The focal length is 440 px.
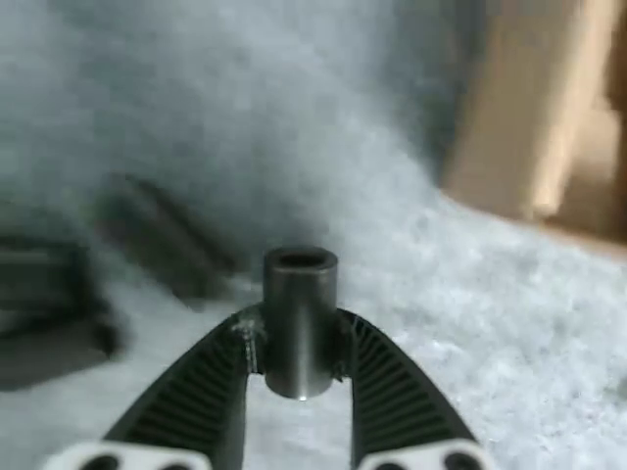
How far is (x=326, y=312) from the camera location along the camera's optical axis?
103 millimetres

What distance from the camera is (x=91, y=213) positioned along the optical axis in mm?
130

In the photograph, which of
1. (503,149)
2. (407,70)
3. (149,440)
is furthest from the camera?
(407,70)

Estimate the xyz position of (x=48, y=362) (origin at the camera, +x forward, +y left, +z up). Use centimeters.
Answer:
(12.2, 7.7, -3.5)

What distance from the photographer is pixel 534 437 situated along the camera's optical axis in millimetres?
142

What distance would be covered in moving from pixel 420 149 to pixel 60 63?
10.4 centimetres

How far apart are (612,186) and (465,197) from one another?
0.04 meters

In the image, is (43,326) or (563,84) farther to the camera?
(43,326)

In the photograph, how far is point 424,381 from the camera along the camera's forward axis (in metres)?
0.09

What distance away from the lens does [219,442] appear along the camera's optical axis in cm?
7.9

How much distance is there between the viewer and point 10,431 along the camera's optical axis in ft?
0.46

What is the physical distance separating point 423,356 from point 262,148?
3.16 inches

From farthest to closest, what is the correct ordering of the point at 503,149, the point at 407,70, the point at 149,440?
the point at 407,70
the point at 503,149
the point at 149,440

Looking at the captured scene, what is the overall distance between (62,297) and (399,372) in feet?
0.30

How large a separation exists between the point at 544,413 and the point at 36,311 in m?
0.16

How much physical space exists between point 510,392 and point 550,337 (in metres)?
0.02

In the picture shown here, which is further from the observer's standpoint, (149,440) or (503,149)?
(503,149)

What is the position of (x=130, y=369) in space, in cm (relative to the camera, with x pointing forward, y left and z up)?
(13.7, 6.0, -4.1)

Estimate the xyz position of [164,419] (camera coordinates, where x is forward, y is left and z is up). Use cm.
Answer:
(7.8, 2.8, -3.2)

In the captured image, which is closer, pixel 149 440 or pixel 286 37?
pixel 149 440

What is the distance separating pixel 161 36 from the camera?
0.399 feet

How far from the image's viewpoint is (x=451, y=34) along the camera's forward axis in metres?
0.12

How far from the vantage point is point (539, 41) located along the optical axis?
96 millimetres
